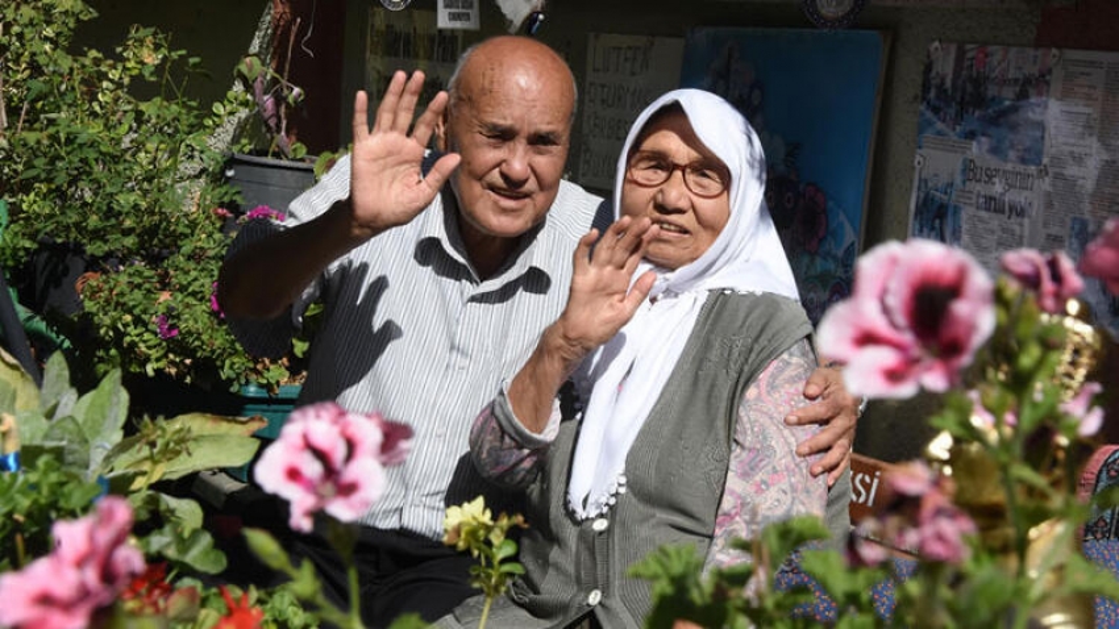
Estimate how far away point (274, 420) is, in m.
4.91
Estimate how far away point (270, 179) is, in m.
5.70
